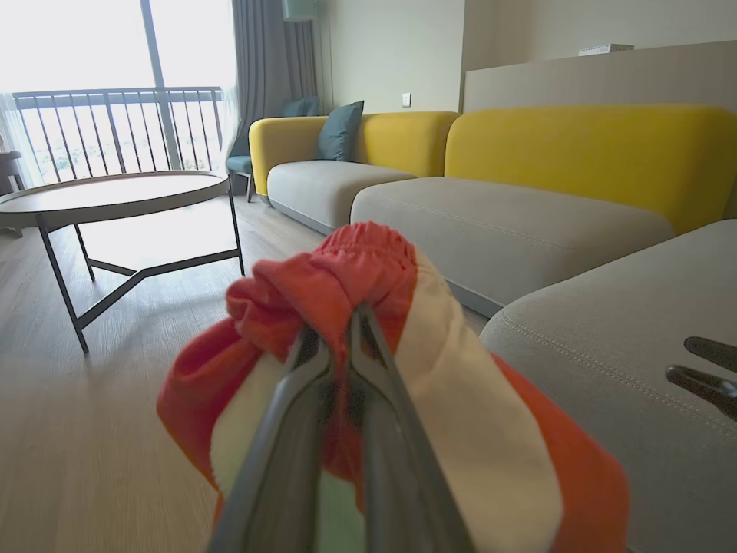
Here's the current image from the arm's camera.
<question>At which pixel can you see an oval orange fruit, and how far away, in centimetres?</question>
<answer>No oval orange fruit visible.</answer>
